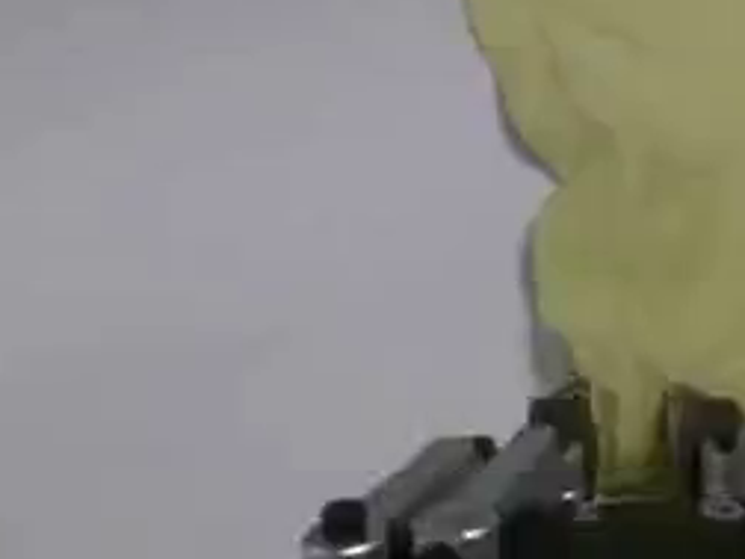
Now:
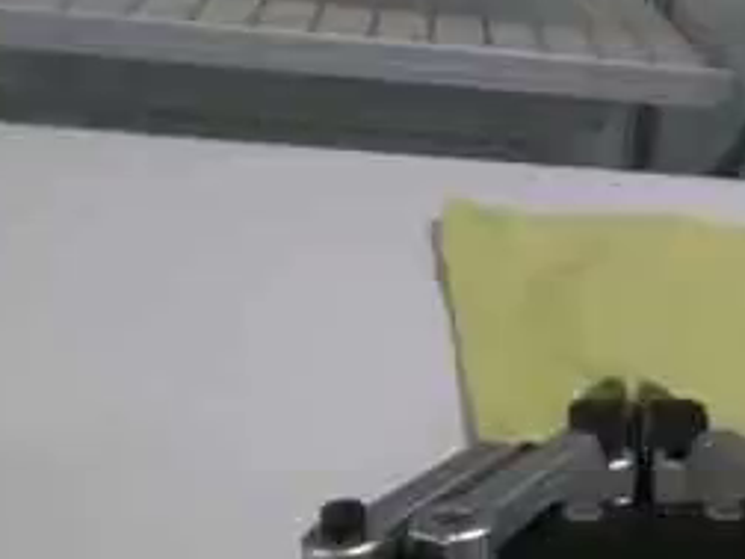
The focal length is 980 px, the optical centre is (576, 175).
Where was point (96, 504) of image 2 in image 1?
[232, 95]
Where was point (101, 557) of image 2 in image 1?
[242, 116]
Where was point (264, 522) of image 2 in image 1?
[344, 94]
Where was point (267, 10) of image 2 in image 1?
out of view
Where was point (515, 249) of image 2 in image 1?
out of view
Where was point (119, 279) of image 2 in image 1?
out of view
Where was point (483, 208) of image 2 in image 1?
out of view
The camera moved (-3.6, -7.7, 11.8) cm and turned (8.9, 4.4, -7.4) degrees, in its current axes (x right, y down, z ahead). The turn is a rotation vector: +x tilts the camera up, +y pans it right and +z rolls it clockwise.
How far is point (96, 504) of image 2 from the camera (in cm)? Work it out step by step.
Same point in image 1: (232, 95)
Lens distortion: small
Without the rotation = (232, 95) rotated by (-8.9, -4.4, 7.4) degrees = (150, 197)
Parallax in y = 197 − 504 = -307 px
Pixels from centre = 197 − 175 = 22 px
Depth = (focal length × move down − pixels from centre × move ahead) ÷ parallax = (980 × (-7.7) − 22 × 11.8) ÷ (-307) = (-7546 − 259.6) ÷ (-307) = -7805.6 ÷ (-307) = 25.4 cm
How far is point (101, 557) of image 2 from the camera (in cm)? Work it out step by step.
Same point in image 1: (242, 116)
Lens distortion: small
Without the rotation = (242, 116) rotated by (-8.9, -4.4, 7.4) degrees = (157, 220)
Parallax in y = 220 − 557 = -337 px
Pixels from centre = 220 − 175 = 45 px
Depth = (focal length × move down − pixels from centre × move ahead) ÷ parallax = (980 × (-7.7) − 45 × 11.8) ÷ (-337) = (-7546 − 531) ÷ (-337) = -8077 ÷ (-337) = 24.0 cm
